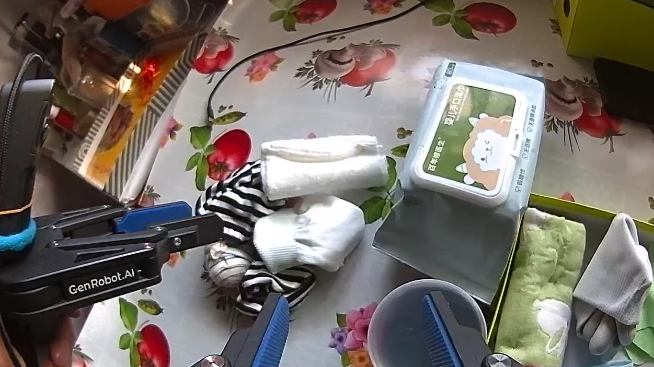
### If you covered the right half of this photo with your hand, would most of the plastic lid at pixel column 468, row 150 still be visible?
No.

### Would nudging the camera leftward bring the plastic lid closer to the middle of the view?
No.

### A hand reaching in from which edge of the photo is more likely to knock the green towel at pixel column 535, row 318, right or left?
Right.

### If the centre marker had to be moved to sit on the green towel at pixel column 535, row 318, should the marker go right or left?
Right.

